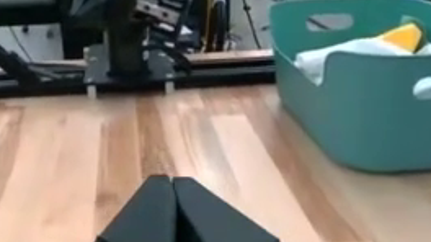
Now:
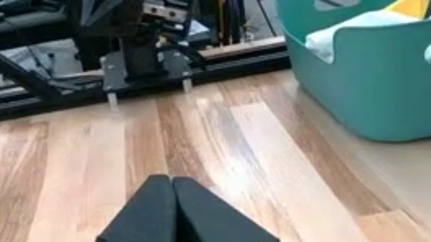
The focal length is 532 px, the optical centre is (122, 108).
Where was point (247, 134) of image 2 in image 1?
[225, 146]
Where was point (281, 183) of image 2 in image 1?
[255, 201]
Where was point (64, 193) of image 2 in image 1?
[32, 184]
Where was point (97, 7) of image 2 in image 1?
out of view
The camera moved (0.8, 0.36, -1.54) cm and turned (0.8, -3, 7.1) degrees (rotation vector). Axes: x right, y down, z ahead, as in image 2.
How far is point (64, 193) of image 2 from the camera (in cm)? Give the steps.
In image 1: (32, 184)
Lens distortion: small
Without the rotation = (32, 184) rotated by (-0.8, 3, -7.1) degrees = (71, 200)
Parallax in x = 71 − 64 = 7 px, too small to triangulate
Estimated depth ≈ 53.1 cm
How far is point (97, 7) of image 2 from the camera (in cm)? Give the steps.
In image 1: out of view, so can't triangulate
Estimated depth ≈ 54.2 cm
